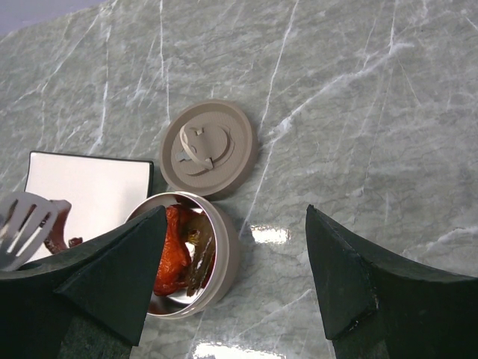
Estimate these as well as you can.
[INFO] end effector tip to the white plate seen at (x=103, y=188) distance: 10.7 inches
